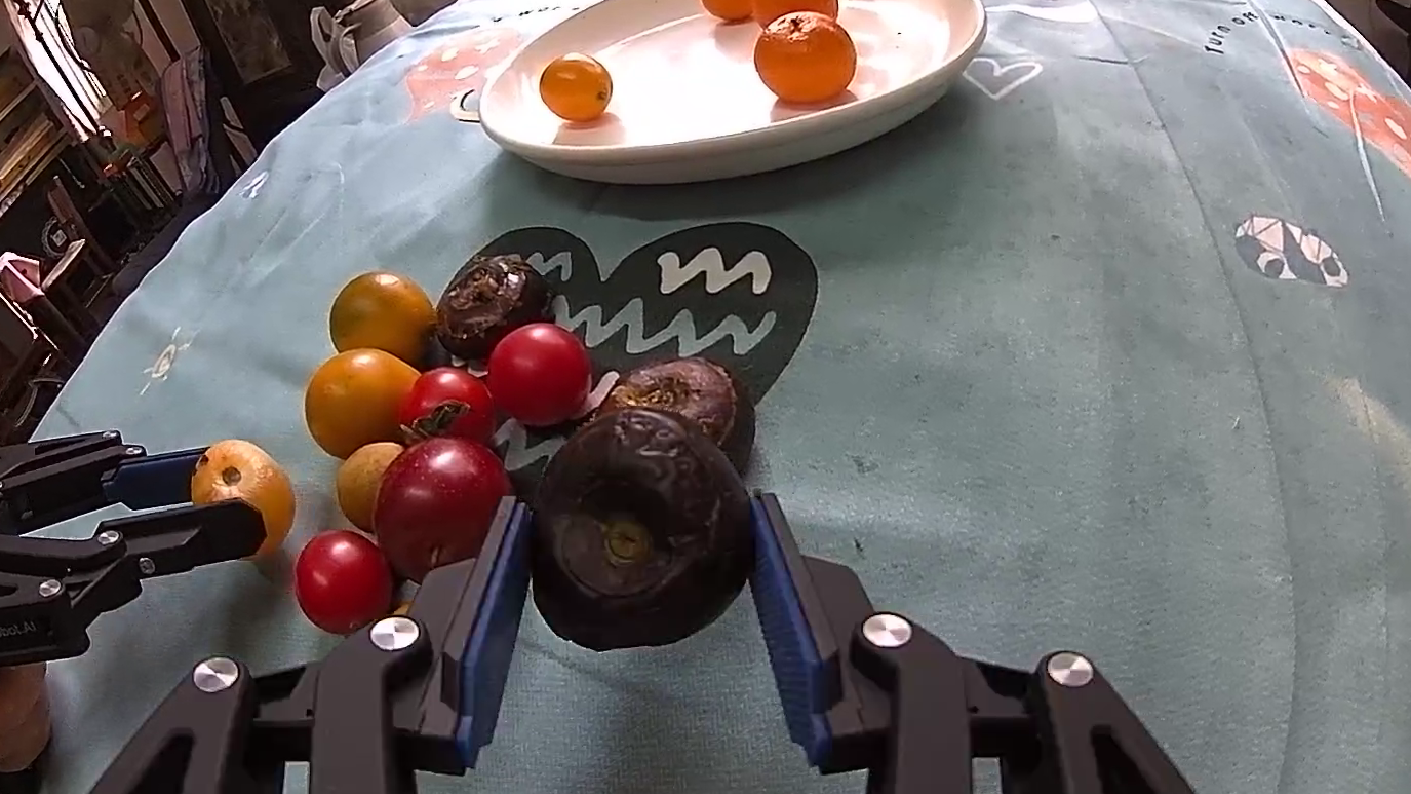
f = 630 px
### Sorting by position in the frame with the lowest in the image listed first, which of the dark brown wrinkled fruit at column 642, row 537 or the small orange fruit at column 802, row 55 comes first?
The dark brown wrinkled fruit.

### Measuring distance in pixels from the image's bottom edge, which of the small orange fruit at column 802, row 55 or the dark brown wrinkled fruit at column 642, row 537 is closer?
The dark brown wrinkled fruit.

